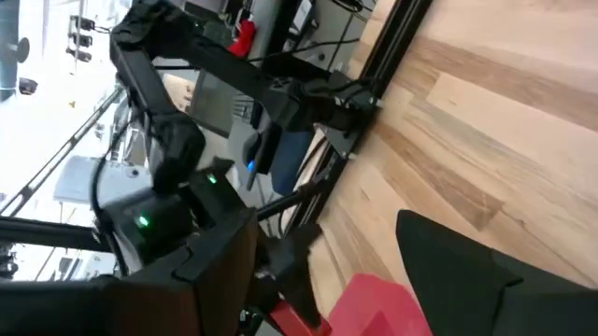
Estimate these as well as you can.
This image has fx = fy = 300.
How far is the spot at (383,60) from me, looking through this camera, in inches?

Approx. 21.4 in.

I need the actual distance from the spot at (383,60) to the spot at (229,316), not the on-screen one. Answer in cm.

Approx. 54.7 cm.

